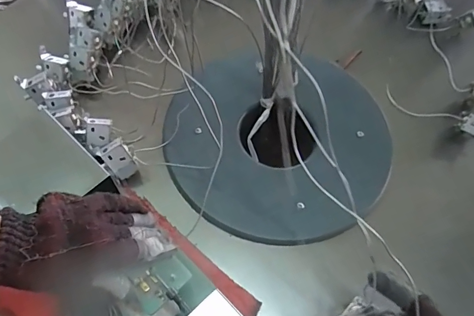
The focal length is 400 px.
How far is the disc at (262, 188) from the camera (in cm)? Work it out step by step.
Edge pixels: (162, 150), (393, 150)
True size ≈ 32.8 cm
Size in the image = 393 − 162 = 231 px
Distance from the camera = focal length × true size / size in the image = 400 × 32.8 / 231 = 56.8 cm
